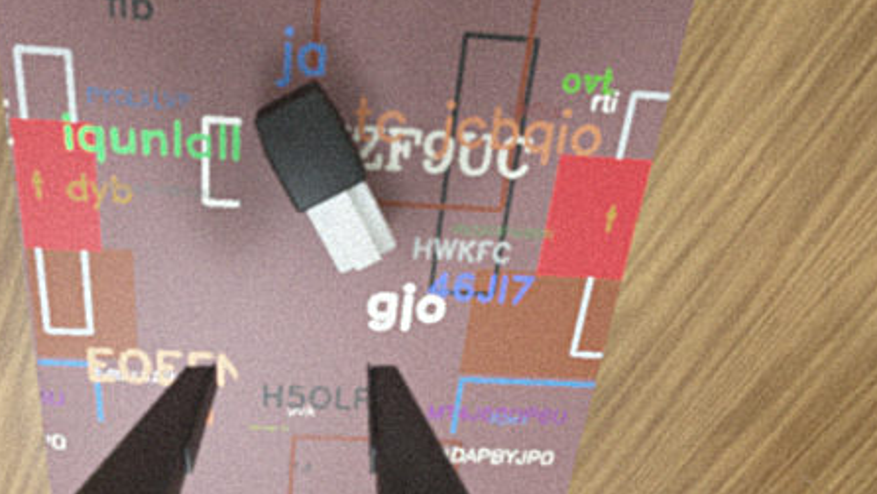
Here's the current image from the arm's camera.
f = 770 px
In the gripper's own coordinates, how far up or down is the plug near (323, 174) from its approach axis? Report lengths in centimetres.
up 3.4 cm
Check the distance from my fingertips to pixel (56, 485). Report lengths in centimetres.
7.6 cm
find the forward offset of the book near (443, 63) from the fingertips along the tool axis
Report lengths in centimetres.
2.6 cm
